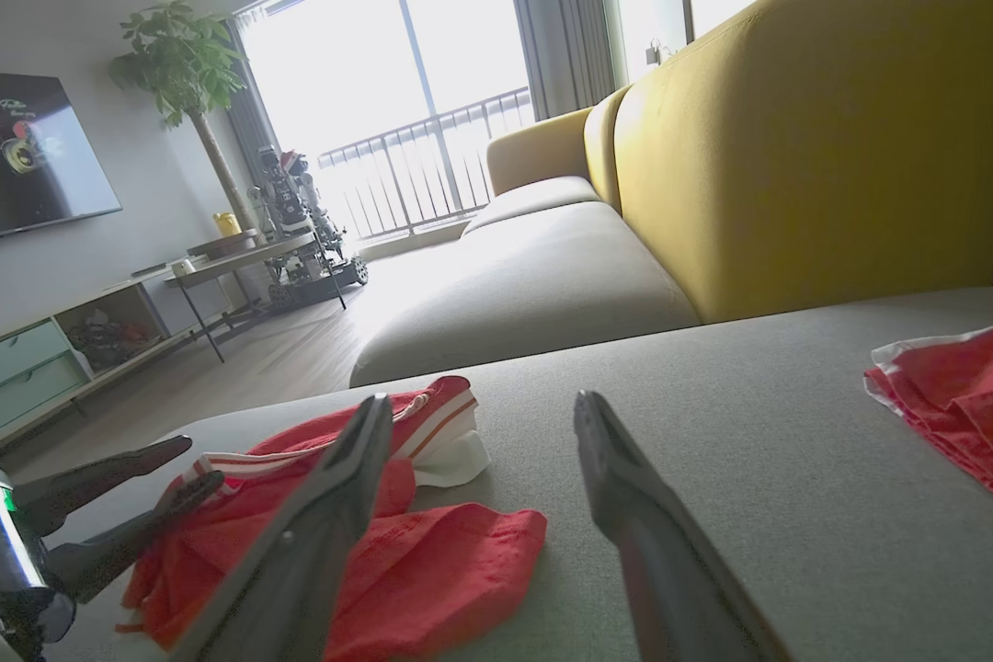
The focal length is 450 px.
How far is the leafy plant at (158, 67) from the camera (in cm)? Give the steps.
True size: about 72.3 cm
Endpoints: (117, 83), (223, 44)
Apparent size = sqrt((223 - 117)^2 + (83 - 44)^2) = 113 px
Depth = focal length * true size / apparent size = 450 * 72.3 / 113 = 287.9 cm
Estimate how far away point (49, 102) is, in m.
2.285
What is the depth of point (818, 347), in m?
0.365
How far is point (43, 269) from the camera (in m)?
2.236
